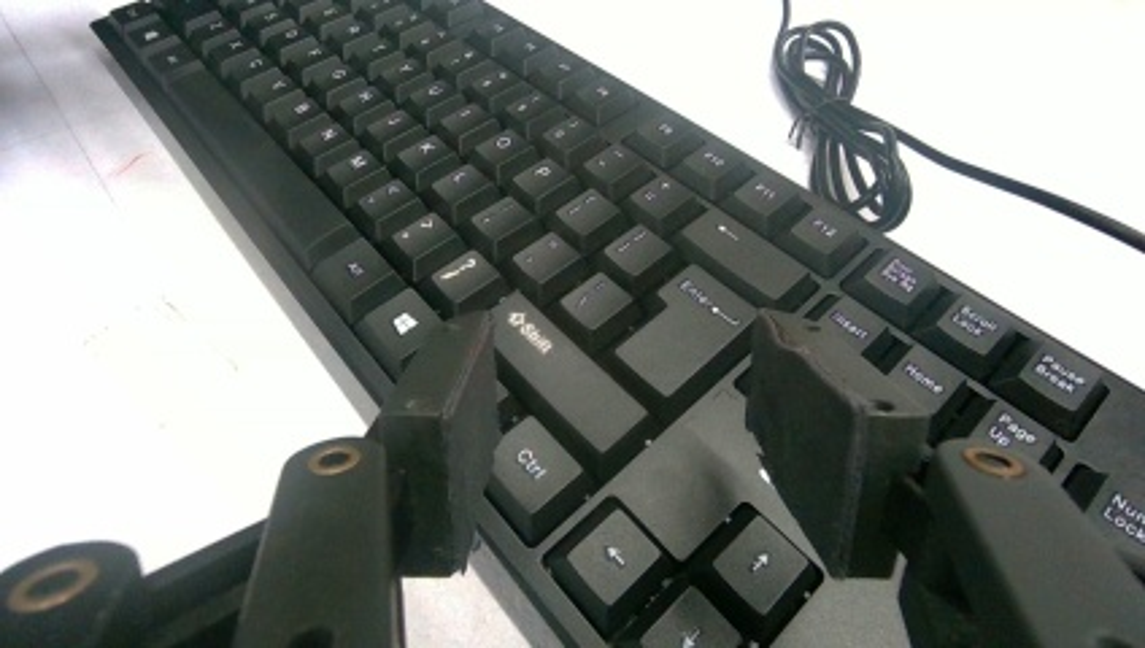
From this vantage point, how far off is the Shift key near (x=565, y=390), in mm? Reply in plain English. Depth: 129 mm.
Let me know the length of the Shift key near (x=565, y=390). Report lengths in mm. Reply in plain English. That's around 45 mm.
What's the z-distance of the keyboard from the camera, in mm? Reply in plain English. Approximately 170 mm.
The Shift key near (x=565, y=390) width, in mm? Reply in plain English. Probably around 17 mm.
